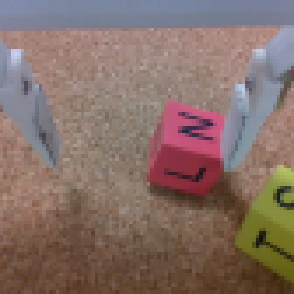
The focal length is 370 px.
### Can you measure the yellow block seen at column 264, row 232 to the pink block seen at column 187, row 152?
Options: 5.1 cm | 7.1 cm
5.1 cm

### The pink block seen at column 187, row 152 less wide than 4.6 cm?
Options: No | Yes
Yes

### How far back from the lens is the pink block seen at column 187, row 152?
Options: 30.1 cm | 10.7 cm | 17.9 cm
17.9 cm

